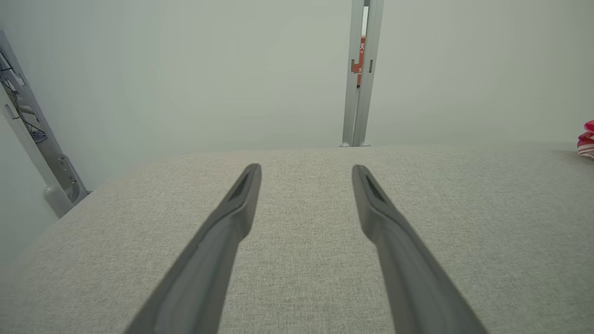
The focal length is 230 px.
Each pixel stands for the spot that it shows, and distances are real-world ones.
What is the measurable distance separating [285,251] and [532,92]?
0.954 metres

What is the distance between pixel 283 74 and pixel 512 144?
0.574 meters

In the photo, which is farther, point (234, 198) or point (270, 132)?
point (270, 132)

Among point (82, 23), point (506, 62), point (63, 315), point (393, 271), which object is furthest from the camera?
point (506, 62)

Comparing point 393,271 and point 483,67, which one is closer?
point 393,271

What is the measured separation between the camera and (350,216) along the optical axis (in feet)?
0.887

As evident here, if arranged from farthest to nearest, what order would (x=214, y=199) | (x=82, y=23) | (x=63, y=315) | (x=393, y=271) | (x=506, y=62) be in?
(x=506, y=62)
(x=82, y=23)
(x=214, y=199)
(x=63, y=315)
(x=393, y=271)

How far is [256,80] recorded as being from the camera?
66.3 cm

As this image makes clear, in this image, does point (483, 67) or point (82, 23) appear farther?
point (483, 67)

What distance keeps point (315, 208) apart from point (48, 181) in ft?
2.456

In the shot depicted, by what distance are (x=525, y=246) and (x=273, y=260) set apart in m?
0.263

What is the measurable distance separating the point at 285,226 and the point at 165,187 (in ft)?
0.693

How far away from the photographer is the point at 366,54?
63.7 centimetres

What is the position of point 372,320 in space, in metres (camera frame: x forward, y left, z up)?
(0.177, -0.060, -0.130)

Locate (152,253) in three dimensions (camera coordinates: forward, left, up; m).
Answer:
(0.237, 0.156, -0.102)

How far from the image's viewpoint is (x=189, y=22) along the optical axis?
0.586m

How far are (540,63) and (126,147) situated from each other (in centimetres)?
136.0

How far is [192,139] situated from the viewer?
29.50 inches

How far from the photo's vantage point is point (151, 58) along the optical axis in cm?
62.3

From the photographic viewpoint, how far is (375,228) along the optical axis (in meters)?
0.080

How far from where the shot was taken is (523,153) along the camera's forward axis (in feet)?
1.371

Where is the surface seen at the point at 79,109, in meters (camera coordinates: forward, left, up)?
(0.685, 0.695, 0.156)

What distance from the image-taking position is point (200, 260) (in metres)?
0.061
